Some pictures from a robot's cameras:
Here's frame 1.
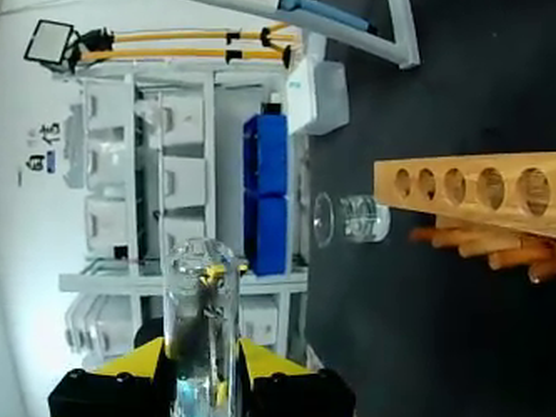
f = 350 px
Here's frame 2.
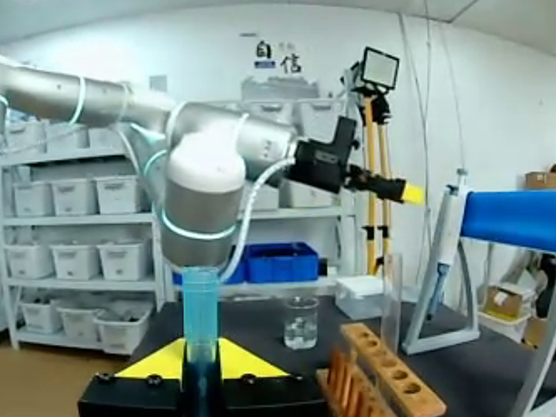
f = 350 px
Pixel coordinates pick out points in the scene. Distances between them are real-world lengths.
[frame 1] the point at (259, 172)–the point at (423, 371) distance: 1.51 meters
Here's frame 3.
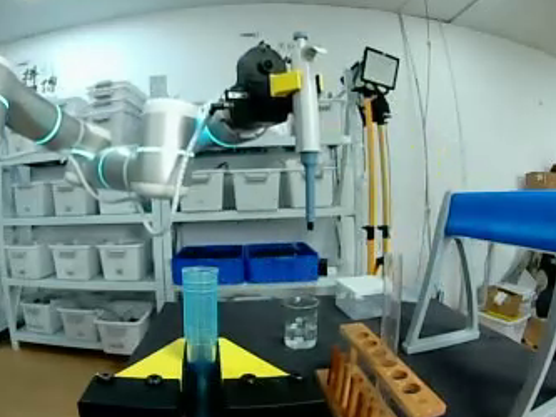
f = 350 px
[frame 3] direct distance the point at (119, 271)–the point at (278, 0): 2.40 meters
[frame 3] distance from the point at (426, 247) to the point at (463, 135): 1.05 meters
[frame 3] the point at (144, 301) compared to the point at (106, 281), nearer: the point at (106, 281)
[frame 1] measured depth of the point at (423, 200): 0.22 meters
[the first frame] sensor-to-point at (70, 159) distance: 2.09 meters
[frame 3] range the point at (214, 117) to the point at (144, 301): 2.03 meters
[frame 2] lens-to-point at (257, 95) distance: 2.54 meters
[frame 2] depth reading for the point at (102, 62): 2.41 meters
